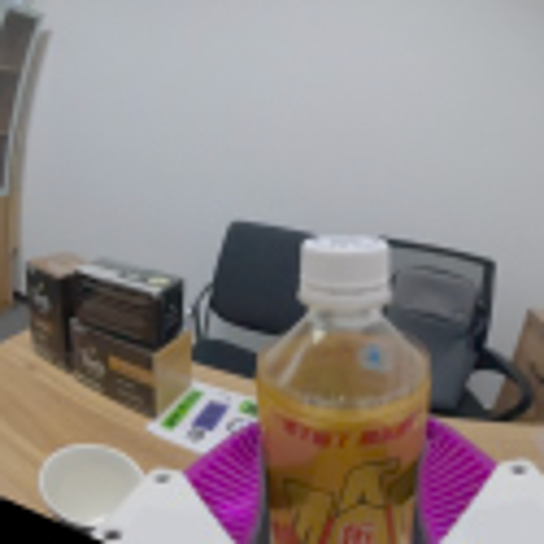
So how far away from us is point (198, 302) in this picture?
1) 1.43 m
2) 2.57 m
1
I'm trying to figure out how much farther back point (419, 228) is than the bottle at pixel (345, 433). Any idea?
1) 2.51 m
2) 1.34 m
2
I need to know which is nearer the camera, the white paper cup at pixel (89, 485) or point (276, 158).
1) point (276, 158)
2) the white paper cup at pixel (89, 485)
2
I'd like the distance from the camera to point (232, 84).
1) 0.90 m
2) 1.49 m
2
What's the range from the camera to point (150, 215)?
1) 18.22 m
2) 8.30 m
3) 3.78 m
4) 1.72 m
4
